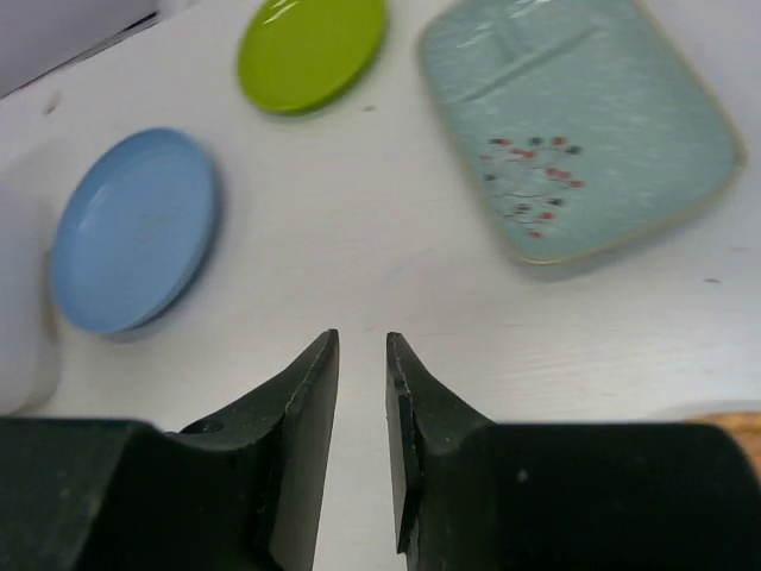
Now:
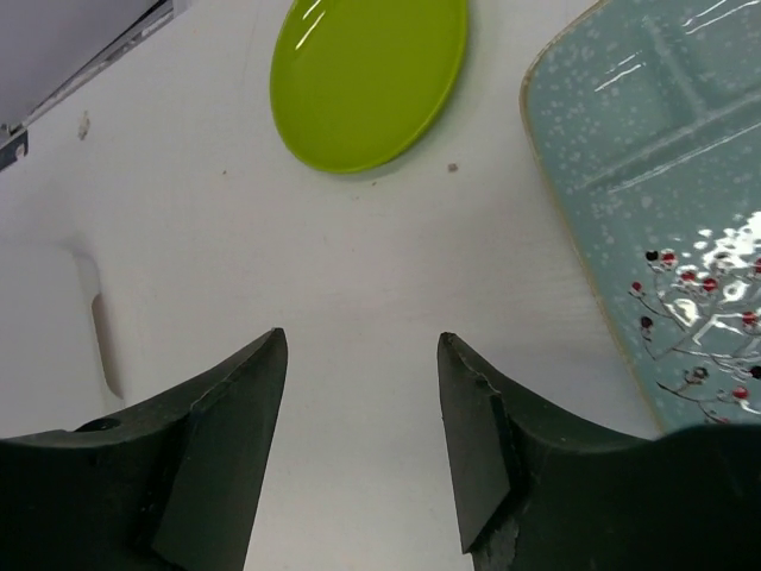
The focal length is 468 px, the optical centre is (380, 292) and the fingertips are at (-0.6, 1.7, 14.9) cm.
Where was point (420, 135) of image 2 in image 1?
[346, 83]
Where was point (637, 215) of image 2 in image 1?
[486, 118]
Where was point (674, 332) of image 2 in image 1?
[507, 184]
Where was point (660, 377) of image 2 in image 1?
[497, 207]
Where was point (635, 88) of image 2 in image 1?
[483, 48]
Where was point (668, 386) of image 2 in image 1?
[503, 212]
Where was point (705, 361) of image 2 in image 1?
[525, 199]
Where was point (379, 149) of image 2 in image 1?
[317, 95]
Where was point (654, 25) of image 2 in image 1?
[493, 13]
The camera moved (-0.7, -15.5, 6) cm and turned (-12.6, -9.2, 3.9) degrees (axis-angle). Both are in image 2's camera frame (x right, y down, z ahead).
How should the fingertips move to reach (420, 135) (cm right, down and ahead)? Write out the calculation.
Match in image 1: (346, 83)
Lens distortion: small
Corrected for the turn = (346, 83) rotated by (12.6, 9.2, -3.9) degrees = (402, -55)
Shift in y = -55 - 135 = -190 px
Pixels from centre = -55 - 292 = -347 px
Depth = (focal length × move down - pixels from centre × move ahead) / shift = (468 × (-15.5) - (-347) × 6) / (-190) = (-7254 - (-2082)) / (-190) = -5172 / (-190) = 27.2 cm
Right of the camera = (x - centre x) × depth / focal length = (420 - 380) × 27.2 / 468 = 2.3 cm
Down from the camera = (y - centre y) × depth / focal length = (135 - 292) × 27.2 / 468 = -9.1 cm
From the fingertips = (right, down, depth) - fingertips = (2.3, -9.1, 27.2) - (-0.6, 1.7, 14.9) = (2.9, -10.8, 12.3) cm
Between the fingers? no
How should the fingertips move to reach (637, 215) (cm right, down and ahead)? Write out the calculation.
Match in image 1: (486, 118)
Lens distortion: small
Corrected for the turn = (486, 118) rotated by (12.6, 9.2, -3.9) degrees = (569, -37)
Shift in y = -37 - 215 = -252 px
Pixels from centre = -37 - 292 = -329 px
Depth = (focal length × move down - pixels from centre × move ahead) / shift = (468 × (-15.5) - (-329) × 6) / (-252) = (-7254 - (-1974)) / (-252) = -5280 / (-252) = 21.0 cm
Right of the camera ≈ 11.7 cm
Down from the camera ≈ -3.5 cm
From the fingertips = (right, down, depth) - fingertips = (11.7, -3.5, 21.0) - (-0.6, 1.7, 14.9) = (12.3, -5.2, 6.1) cm
Between the fingers? no
